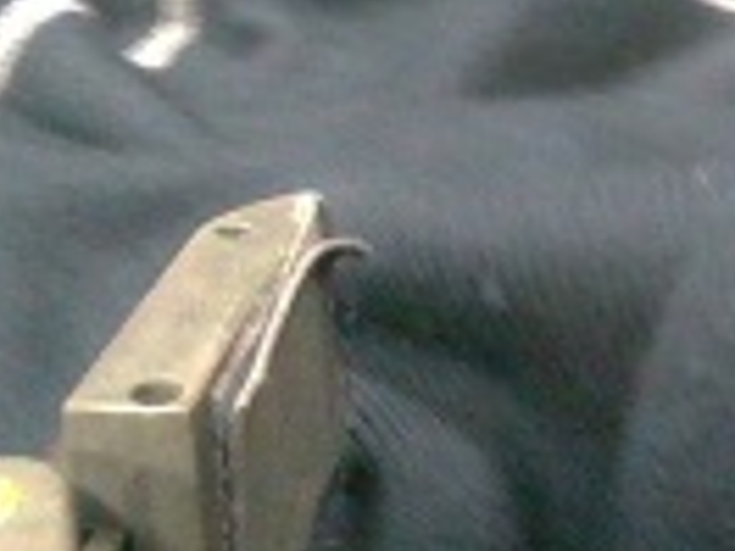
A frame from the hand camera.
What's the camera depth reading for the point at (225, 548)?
Looks like 8.5 centimetres.
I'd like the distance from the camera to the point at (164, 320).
The depth is 9.4 centimetres.
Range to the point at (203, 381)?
8.4 centimetres.
